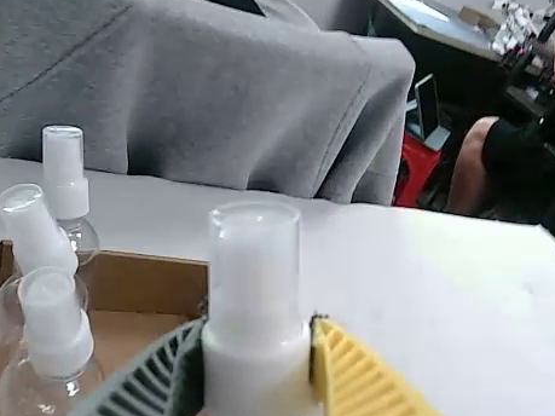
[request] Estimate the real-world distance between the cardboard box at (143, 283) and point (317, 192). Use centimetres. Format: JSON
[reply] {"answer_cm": 26.3}
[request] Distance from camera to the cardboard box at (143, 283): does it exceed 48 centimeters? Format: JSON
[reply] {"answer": false}
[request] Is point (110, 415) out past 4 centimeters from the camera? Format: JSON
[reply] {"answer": true}
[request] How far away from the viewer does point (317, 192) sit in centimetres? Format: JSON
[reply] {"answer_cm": 57.5}
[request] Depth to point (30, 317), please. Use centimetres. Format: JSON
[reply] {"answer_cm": 19.5}
